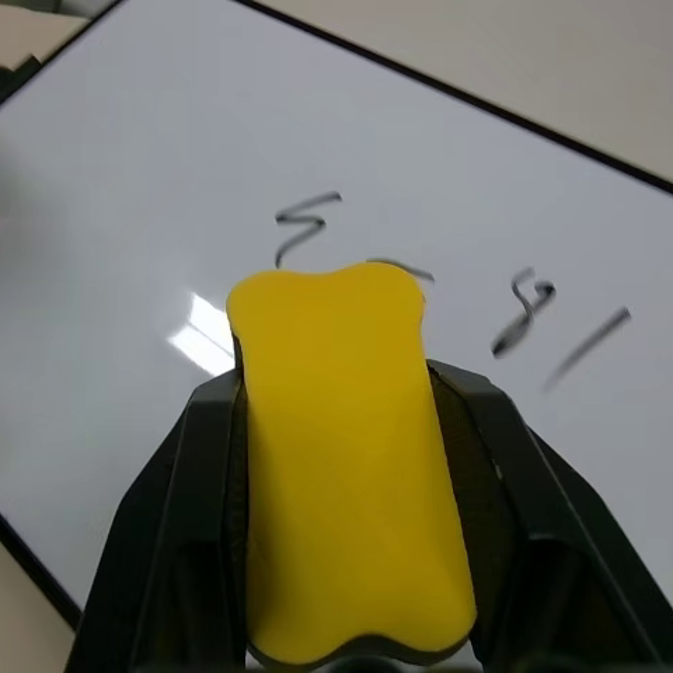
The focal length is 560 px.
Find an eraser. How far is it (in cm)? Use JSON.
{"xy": [344, 447], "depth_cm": 8.4}
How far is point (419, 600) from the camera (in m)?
0.07
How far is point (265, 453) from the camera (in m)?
0.08
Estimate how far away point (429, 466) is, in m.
0.08
